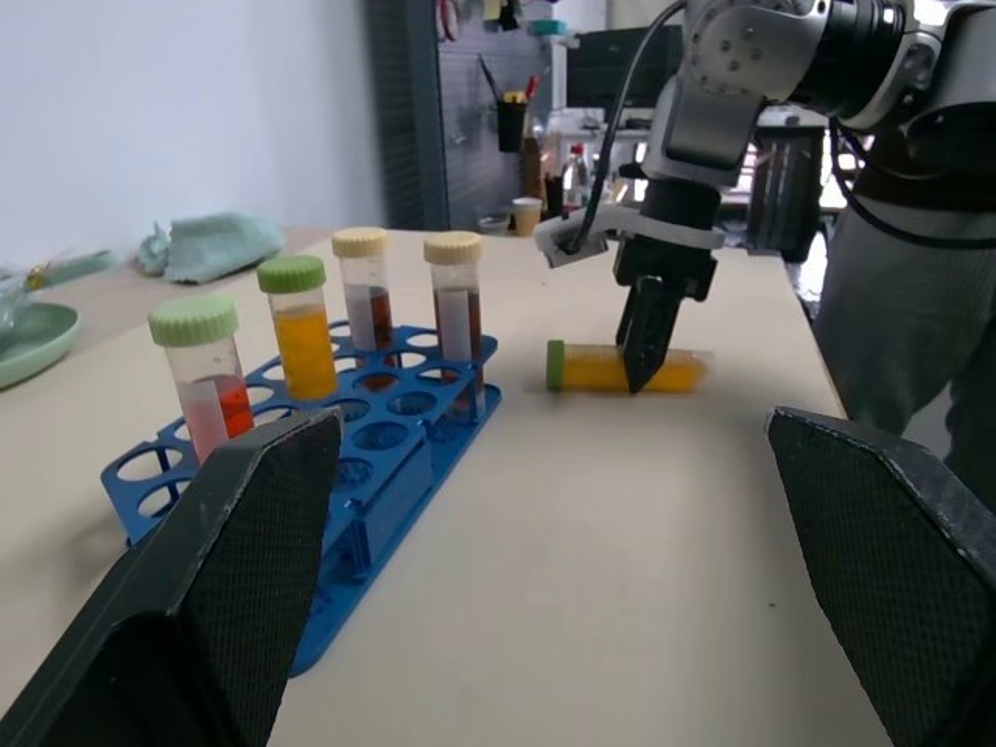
In this gripper camera view, is the green cap near <184, 322> too wide to fit between fingers that open to 0.8 inches? (Y/N) Answer: Y
For the green cap near <184, 322> to reach the location of the yellow tube near <576, 366>, what distances along the camera's left/right, up/down and forward/back are needed? I need it in inches. Use signs: + is right and down and forward. Answer: 7.2, 0.6, 6.7
